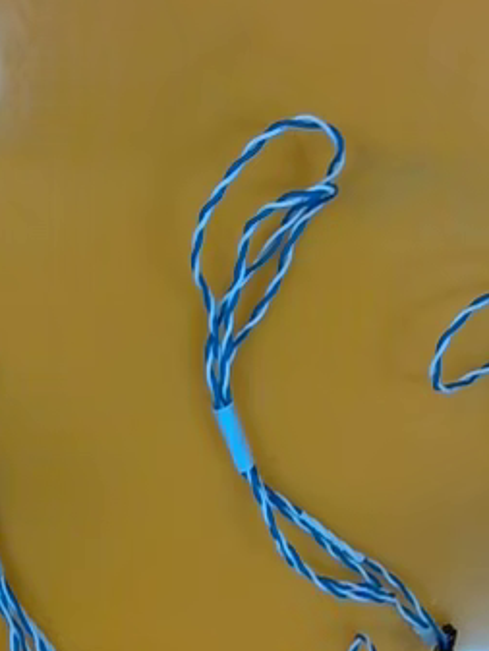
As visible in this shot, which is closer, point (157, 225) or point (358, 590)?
point (157, 225)

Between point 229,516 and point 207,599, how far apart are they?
1.15 inches

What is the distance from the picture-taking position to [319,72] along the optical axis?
182 millimetres

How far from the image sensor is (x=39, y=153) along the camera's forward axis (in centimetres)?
18.8

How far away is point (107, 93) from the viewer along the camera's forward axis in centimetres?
18.4

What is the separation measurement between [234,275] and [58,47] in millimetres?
66

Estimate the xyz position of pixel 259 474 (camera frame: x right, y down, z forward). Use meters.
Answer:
(0.004, 0.041, 0.209)

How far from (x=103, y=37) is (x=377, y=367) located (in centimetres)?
10.4

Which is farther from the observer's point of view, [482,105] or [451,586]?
[451,586]

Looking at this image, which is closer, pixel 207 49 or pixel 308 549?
pixel 207 49

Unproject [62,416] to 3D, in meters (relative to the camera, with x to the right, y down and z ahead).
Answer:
(-0.049, 0.025, 0.205)

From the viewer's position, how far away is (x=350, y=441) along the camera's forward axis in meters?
0.206

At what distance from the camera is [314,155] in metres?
0.187

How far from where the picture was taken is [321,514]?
0.695ft

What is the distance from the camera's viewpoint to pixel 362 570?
21.5 centimetres

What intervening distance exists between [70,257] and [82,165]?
0.023m

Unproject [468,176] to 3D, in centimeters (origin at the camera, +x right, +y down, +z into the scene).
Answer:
(5.3, -3.5, 18.7)

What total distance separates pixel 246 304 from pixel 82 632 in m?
0.114

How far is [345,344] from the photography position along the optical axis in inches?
7.81

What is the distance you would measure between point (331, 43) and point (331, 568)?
0.456ft

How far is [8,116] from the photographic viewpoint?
0.609ft
